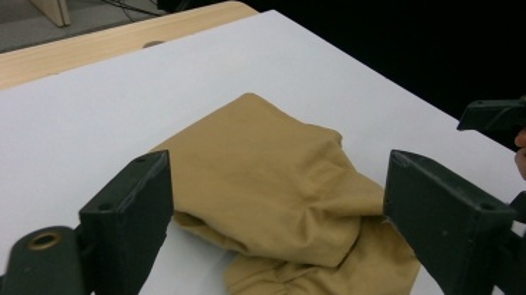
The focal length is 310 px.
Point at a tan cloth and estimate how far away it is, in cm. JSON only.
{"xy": [273, 196], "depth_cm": 24.9}
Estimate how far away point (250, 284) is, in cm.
20.8
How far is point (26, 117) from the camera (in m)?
0.305
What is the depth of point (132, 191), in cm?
7.2
